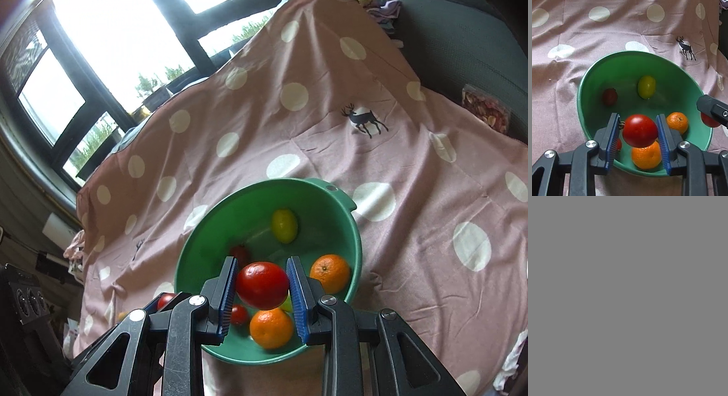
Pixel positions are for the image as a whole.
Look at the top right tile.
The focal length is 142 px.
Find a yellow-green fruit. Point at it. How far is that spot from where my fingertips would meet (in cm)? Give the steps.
Where the fingertips would meet: at (639, 119), depth ≈ 13.1 cm
Yellow-green fruit: at (647, 87), depth ≈ 26.8 cm
Ahead = object depth - fingertip depth = 26.8 - 13.1 = 13.7 cm
Right of the fingertips ≈ 1.4 cm
Down from the fingertips ≈ -2.6 cm
Distance = sqrt(ahead^2 + right^2 + down^2) = sqrt(13.7^2 + 1.4^2 + (-2.6)^2) = 14.0 cm
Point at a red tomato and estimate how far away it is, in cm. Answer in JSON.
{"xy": [640, 130], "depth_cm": 10.3}
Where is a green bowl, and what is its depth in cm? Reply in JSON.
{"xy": [593, 79], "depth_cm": 20.6}
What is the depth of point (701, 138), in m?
0.196
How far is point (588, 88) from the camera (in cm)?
19.8
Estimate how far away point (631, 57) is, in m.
0.248
